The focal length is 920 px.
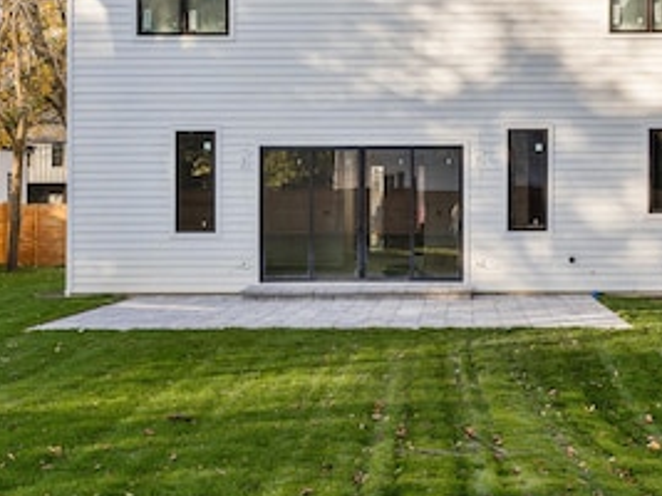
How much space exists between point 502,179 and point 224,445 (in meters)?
9.26

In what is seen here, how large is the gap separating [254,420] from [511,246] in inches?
333

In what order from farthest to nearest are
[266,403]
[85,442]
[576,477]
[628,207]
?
[628,207], [266,403], [85,442], [576,477]

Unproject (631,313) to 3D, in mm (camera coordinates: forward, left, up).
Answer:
(12335, -4169, -915)

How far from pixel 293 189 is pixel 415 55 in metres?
2.93

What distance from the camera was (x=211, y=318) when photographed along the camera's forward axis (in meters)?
12.6

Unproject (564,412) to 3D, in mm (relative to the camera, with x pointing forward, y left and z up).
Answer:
(7134, -1856, -1310)

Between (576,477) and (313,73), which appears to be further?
(313,73)

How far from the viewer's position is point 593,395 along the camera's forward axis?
7.74 meters

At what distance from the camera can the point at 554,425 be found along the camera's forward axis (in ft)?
22.1

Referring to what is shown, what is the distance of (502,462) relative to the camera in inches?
224

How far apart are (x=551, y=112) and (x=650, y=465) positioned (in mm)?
9578

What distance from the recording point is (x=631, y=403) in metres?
7.47

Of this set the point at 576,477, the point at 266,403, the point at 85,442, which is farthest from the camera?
the point at 266,403

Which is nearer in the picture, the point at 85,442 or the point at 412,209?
the point at 85,442

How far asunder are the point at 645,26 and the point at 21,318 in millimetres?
10241

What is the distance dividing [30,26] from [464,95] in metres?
12.8

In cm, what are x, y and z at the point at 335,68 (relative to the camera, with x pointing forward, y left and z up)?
(1485, -11, 290)

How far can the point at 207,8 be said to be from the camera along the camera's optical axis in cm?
1514

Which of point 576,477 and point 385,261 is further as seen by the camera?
point 385,261

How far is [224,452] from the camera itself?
612 centimetres

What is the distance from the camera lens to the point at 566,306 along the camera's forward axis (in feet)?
42.8

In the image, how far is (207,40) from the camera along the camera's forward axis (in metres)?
15.1
